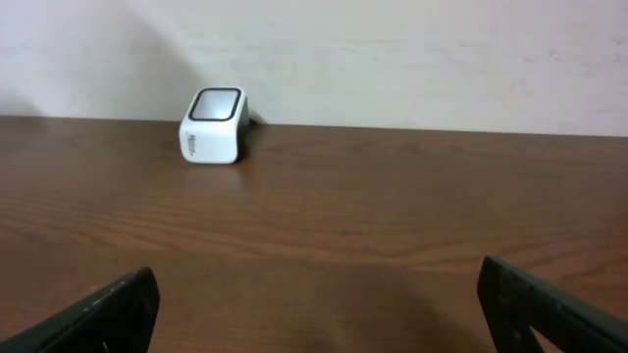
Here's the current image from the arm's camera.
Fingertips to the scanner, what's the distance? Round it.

Measured from the fingertips, the scanner is 41 cm away.

